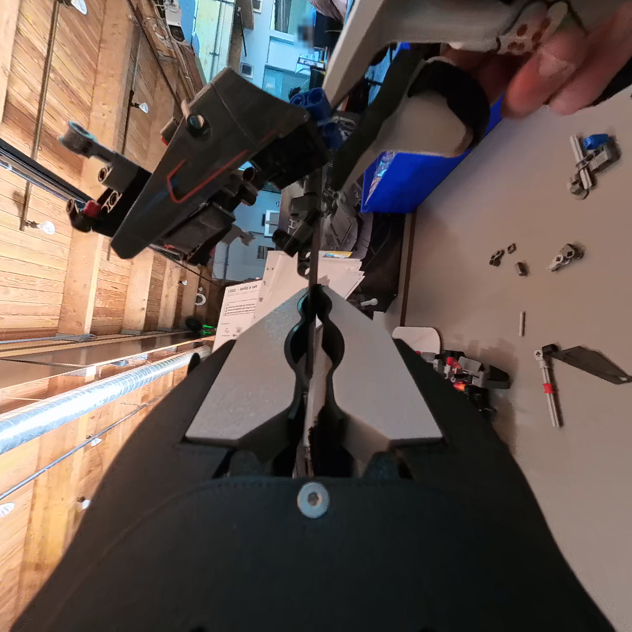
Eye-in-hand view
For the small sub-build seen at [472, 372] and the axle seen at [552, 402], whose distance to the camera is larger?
The small sub-build lies farther out.
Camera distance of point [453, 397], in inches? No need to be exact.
Roughly 3 inches from the viewpoint.
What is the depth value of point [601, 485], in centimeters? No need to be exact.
19 centimeters or so.
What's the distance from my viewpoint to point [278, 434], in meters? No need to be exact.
0.07 meters or so.
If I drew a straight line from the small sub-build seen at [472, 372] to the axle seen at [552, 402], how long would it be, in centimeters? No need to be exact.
7 centimeters or so.
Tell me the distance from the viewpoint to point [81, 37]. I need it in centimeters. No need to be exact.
Maybe 284 centimeters.
